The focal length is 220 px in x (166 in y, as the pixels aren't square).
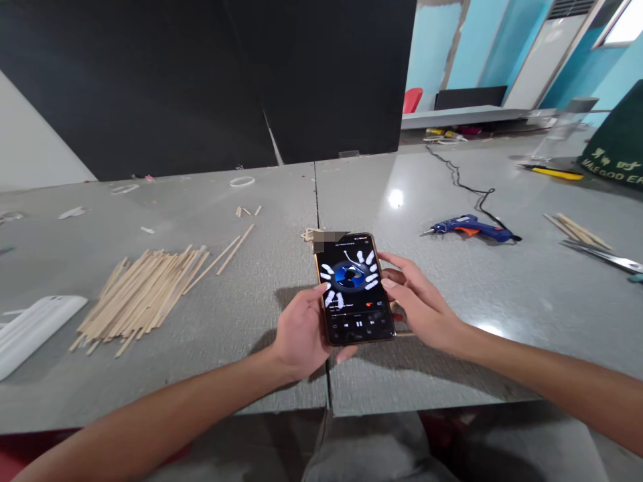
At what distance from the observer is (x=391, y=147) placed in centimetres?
81.9

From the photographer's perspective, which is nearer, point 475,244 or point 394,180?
point 475,244

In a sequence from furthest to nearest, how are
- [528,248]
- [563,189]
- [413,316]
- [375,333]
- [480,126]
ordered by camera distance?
[480,126] → [563,189] → [528,248] → [375,333] → [413,316]

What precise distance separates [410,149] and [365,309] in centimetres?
89.2

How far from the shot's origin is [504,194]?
20.60 inches

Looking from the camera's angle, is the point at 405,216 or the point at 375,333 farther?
the point at 405,216

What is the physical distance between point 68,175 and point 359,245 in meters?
1.344

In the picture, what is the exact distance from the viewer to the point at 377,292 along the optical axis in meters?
0.258

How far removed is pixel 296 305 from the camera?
0.757ft

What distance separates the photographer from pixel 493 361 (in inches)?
8.12

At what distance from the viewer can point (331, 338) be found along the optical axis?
0.807ft

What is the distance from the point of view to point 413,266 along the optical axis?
24.9 centimetres

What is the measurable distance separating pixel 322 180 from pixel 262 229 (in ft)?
1.059

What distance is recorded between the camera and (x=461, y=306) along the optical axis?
1.019 feet

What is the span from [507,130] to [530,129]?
0.335 feet

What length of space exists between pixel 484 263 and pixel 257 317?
0.400m

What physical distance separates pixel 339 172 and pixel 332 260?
0.590 metres

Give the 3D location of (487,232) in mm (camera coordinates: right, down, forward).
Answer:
(322, -21, 405)

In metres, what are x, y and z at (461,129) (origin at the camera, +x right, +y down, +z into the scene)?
(0.637, -0.673, 0.951)

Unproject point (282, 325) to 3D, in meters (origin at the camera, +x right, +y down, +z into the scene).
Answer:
(-0.039, 0.112, 0.222)

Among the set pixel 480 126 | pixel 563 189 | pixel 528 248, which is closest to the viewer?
pixel 528 248

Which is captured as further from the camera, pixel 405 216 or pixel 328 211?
pixel 328 211

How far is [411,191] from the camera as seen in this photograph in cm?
58.9
